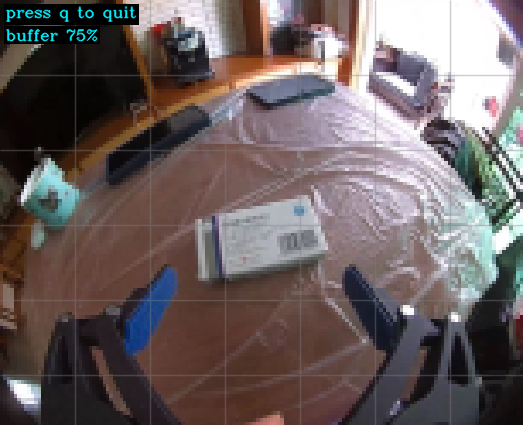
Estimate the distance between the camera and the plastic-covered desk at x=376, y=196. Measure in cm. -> ~17.4 cm
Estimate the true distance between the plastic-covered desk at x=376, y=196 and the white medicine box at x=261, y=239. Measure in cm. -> ~12.2 cm
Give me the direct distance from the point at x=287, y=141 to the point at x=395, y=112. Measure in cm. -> ~196.9 cm
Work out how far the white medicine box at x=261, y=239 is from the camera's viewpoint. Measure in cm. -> ~14.4 cm
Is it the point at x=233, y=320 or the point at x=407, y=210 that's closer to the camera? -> The point at x=233, y=320
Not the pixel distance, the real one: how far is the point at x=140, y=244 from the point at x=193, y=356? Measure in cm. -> ~11.2 cm
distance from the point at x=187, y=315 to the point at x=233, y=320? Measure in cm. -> ~3.7 cm
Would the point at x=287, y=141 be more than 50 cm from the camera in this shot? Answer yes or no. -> No
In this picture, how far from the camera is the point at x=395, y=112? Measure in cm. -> ~142.5 cm
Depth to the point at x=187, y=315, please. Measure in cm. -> ~13.4 cm
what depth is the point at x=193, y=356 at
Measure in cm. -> ~11.7 cm
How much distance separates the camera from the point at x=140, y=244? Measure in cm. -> ~16.7 cm
